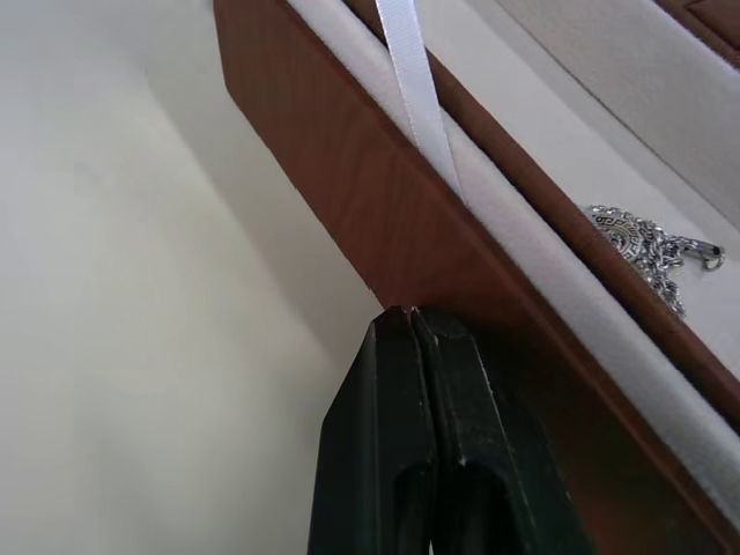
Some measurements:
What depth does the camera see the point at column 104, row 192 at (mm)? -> 128 mm.
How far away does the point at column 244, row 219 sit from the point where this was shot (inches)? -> 5.0 in.
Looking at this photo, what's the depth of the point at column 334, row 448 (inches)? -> 2.4 in.
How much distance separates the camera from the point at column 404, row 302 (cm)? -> 10.3 cm.
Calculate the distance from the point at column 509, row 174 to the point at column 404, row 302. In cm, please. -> 4.1 cm.
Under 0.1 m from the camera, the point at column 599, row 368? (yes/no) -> Yes.
